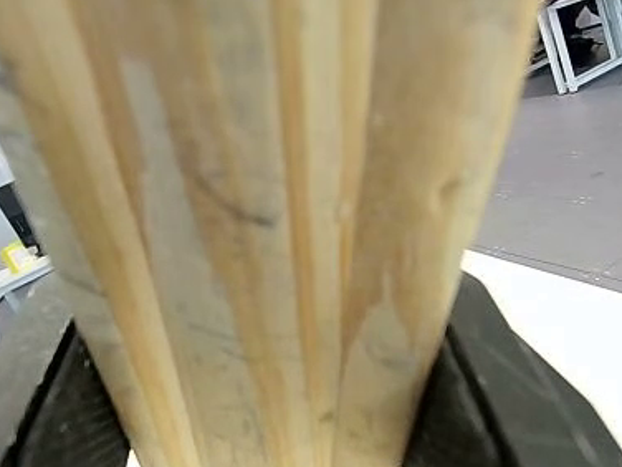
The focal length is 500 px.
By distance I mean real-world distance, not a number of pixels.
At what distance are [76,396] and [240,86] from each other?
0.046 metres

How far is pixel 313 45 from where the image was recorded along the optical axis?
2.71 inches

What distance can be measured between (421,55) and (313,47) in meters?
0.015

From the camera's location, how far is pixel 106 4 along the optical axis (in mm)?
67

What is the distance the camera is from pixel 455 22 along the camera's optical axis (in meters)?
0.072

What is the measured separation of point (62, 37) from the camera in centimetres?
7.0

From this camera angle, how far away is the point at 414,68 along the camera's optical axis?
0.072 m

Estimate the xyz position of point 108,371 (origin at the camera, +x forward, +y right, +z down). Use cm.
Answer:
(6.6, -2.7, 1.9)

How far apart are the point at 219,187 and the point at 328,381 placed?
0.099 feet

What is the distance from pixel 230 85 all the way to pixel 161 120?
0.037ft

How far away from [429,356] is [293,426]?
2.1 centimetres

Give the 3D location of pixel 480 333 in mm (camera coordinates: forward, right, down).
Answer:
(67, 22, 13)

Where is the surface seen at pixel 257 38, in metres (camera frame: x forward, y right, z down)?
(0.068, -0.007, -0.026)

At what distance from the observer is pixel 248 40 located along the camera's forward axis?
6.7 centimetres

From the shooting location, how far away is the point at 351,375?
0.068 metres

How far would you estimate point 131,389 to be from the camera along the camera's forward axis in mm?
67

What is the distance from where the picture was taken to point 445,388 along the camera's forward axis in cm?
6.4
